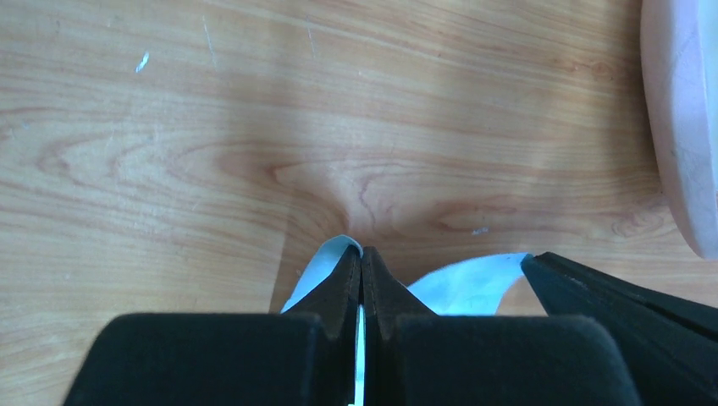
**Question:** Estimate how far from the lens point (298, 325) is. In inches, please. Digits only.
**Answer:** 1.3

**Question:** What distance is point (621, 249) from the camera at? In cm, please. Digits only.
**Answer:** 23.5

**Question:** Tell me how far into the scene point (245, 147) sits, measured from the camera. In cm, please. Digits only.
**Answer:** 14.2

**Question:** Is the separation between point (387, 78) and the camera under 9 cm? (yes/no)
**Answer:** no

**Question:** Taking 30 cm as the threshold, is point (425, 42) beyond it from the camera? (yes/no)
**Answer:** no

